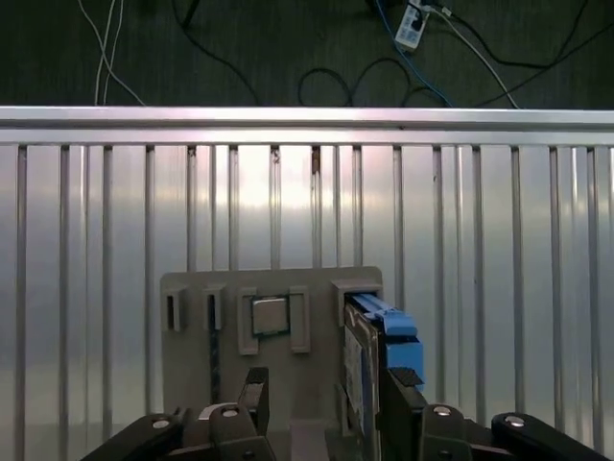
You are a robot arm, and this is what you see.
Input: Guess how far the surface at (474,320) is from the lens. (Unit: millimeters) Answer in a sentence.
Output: The depth of the surface at (474,320) is 373 millimeters.
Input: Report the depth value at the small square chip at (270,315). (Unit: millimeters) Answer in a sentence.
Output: The small square chip at (270,315) appears at a camera distance of 346 millimeters.
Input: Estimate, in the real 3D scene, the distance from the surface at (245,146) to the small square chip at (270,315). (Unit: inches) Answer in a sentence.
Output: The surface at (245,146) and the small square chip at (270,315) sit about 6.4 inches from each other.
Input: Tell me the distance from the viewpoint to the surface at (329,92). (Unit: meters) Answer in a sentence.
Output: The surface at (329,92) sits 1.231 meters from the camera.
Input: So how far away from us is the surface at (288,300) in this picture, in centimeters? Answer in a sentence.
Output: Seen from the camera, the surface at (288,300) lies at a depth of 35.2 centimeters.
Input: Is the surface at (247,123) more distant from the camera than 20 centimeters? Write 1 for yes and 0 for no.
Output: 1
